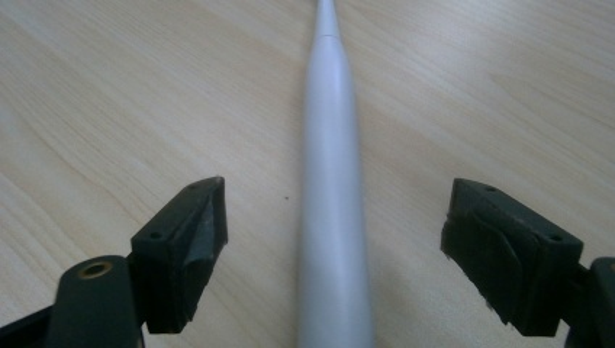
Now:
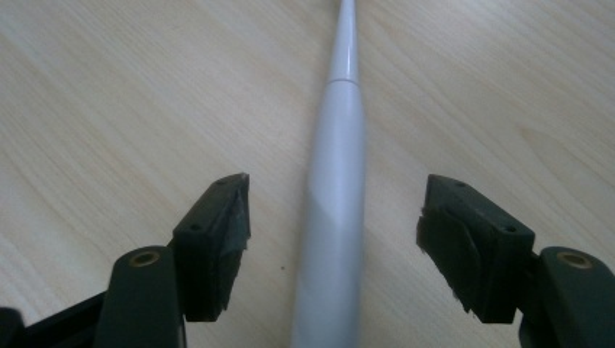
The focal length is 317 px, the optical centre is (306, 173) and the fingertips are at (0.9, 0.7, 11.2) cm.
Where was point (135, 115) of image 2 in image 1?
[145, 85]
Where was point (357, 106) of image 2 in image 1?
[341, 56]
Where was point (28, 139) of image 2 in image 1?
[45, 109]
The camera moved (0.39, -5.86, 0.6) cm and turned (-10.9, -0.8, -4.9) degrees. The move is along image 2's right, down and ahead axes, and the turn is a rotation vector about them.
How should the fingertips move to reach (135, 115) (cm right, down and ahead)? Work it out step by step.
Same point in image 1: (145, 85)
Lens distortion: small
Without the rotation = (145, 85) rotated by (10.9, 0.8, 4.9) degrees = (149, 2)
Shift in y = 2 - 115 = -113 px
Pixels from centre = 2 - 173 = -171 px
Depth = (focal length * move down - pixels from centre * move ahead) / shift = (317 * (-5.86) - (-171) * 0.6) / (-113) = (-1857.62 - (-102.6)) / (-113) = -1755.02 / (-113) = 15.5 cm
Right of the camera = (x - centre x) * depth / focal length = (135 - 306) * 15.5 / 317 = -8.4 cm
Down from the camera = (y - centre y) * depth / focal length = (115 - 173) * 15.5 / 317 = -2.8 cm
Offset = (right, down, depth) - fingertips = (-8.4, -2.8, 15.5) - (0.9, 0.7, 11.2) = (-9.3, -3.5, 4.3) cm
Would the fingertips close on that exact spot? no
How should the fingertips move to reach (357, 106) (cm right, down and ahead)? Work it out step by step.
Same point in image 1: (341, 56)
Lens distortion: small
Without the rotation = (341, 56) rotated by (10.9, 0.8, 4.9) degrees = (363, -15)
Shift in y = -15 - 106 = -121 px
Pixels from centre = -15 - 173 = -188 px
Depth = (focal length * move down - pixels from centre * move ahead) / shift = (317 * (-5.86) - (-188) * 0.6) / (-121) = (-1857.62 - (-112.8)) / (-121) = -1744.82 / (-121) = 14.4 cm
Right of the camera = (x - centre x) * depth / focal length = (357 - 306) * 14.4 / 317 = 2.3 cm
Down from the camera = (y - centre y) * depth / focal length = (106 - 173) * 14.4 / 317 = -3.0 cm
Offset = (right, down, depth) - fingertips = (2.3, -3.0, 14.4) - (0.9, 0.7, 11.2) = (1.4, -3.7, 3.2) cm
Would the fingertips close on that exact spot? no
